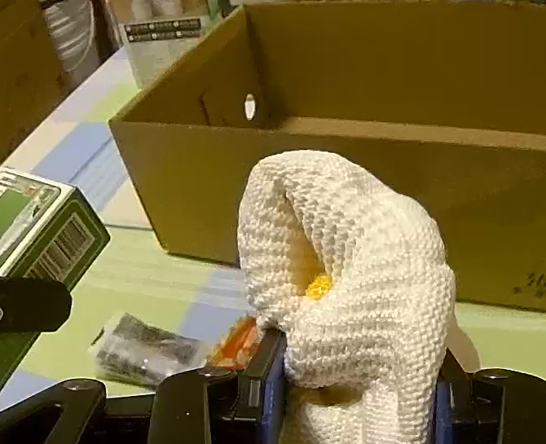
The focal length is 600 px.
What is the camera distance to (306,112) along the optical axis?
0.618 metres

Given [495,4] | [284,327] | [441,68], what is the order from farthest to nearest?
1. [441,68]
2. [495,4]
3. [284,327]

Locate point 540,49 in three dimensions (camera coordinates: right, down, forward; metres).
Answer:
(0.222, -0.145, 0.461)

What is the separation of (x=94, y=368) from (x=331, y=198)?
34.5cm

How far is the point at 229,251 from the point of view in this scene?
1.539 ft

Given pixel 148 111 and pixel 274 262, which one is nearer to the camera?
pixel 274 262

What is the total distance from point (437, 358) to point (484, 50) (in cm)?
44.2

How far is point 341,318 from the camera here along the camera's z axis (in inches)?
4.61

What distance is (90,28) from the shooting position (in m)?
1.711

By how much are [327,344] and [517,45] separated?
437mm

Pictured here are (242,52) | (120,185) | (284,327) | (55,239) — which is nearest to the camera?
(284,327)

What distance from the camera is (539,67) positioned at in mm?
473

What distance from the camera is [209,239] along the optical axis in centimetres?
47.1

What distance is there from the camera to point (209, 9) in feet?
2.199

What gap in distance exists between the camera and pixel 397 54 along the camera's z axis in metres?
0.528

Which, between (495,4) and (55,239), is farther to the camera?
(495,4)

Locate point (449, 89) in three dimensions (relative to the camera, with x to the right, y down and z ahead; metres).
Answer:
(0.159, -0.121, 0.528)

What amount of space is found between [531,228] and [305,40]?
0.313 meters

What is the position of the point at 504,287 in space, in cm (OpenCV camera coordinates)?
(14.9, 4.4, 37.3)

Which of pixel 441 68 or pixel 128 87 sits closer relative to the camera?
pixel 441 68

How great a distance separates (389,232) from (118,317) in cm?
34.1

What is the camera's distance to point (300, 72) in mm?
590

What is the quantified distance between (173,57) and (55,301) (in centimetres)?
57.1
